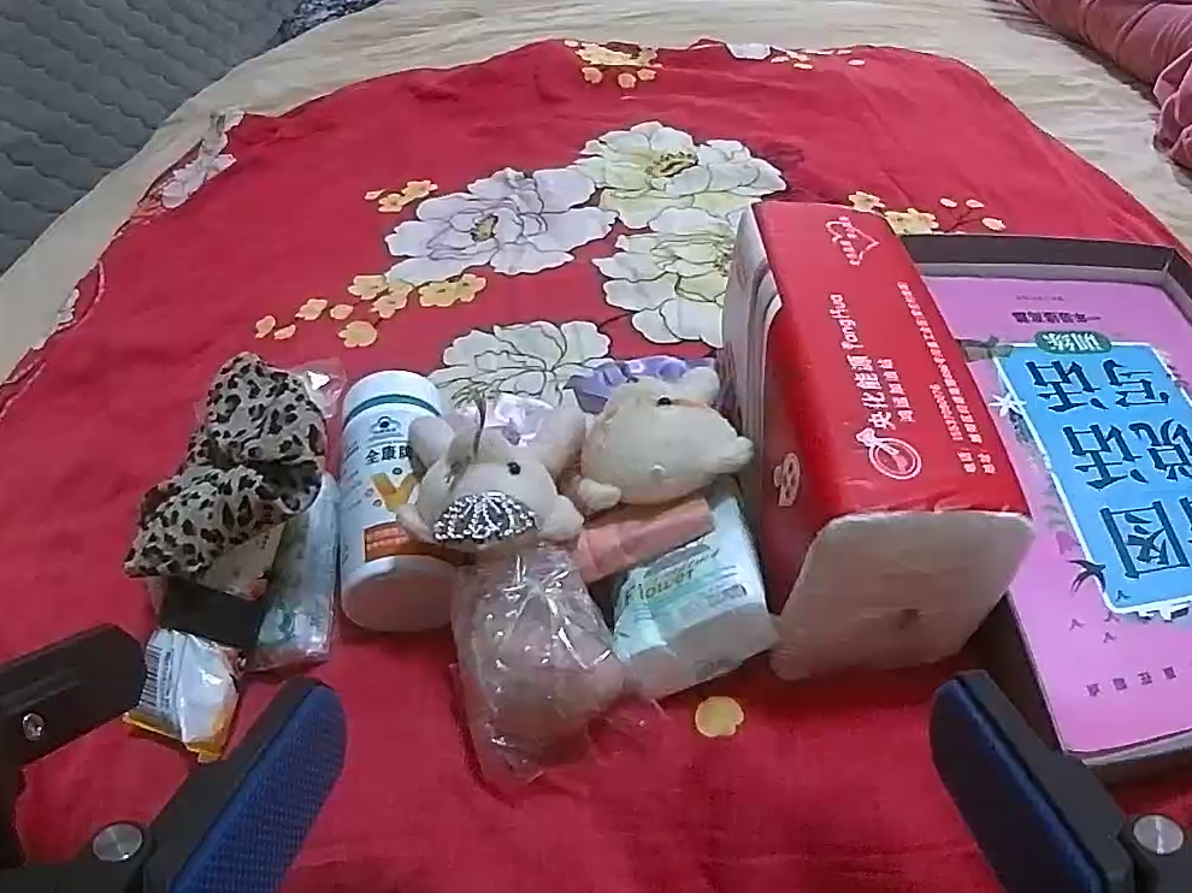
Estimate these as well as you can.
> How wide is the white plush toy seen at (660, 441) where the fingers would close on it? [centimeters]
5.4 cm, roughly.
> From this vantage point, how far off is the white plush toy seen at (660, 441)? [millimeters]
Depth: 255 mm.
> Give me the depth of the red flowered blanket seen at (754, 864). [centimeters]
Somewhere near 20.6 cm.
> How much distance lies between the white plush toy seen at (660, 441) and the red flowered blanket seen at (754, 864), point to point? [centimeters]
Straight line: 14.5 cm.
